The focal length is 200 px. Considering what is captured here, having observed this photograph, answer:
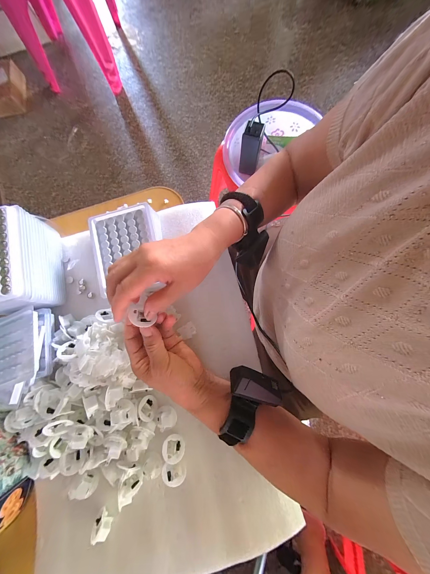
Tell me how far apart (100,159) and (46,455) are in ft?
4.800

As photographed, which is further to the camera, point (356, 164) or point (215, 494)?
point (215, 494)

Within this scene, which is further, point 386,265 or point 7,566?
point 7,566

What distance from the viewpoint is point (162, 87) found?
1299 mm

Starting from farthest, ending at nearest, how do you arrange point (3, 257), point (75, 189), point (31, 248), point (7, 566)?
point (75, 189) > point (7, 566) > point (31, 248) > point (3, 257)

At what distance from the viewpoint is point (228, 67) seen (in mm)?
1311

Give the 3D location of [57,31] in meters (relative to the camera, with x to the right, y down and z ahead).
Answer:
(-1.133, -1.843, 1.423)

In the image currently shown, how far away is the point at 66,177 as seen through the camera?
1213mm

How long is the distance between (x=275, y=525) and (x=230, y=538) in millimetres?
65

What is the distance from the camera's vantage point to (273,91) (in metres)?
1.200

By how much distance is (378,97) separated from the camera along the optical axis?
169mm

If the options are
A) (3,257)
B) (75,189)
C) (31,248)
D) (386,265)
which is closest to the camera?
(386,265)

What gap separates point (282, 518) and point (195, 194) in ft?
4.120

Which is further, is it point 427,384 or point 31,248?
point 31,248

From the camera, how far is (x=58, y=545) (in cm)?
27.3

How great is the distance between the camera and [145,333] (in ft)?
0.781

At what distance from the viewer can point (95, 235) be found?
0.308m

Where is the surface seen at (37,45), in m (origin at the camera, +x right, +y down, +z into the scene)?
(-1.018, -1.384, 1.132)

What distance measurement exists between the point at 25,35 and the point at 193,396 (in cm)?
203.6

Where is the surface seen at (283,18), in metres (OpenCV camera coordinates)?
(0.465, -1.819, 1.338)

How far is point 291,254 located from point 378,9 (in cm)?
228.1

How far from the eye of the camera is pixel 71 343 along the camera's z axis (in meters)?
0.294

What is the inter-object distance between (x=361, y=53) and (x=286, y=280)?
2.029 metres
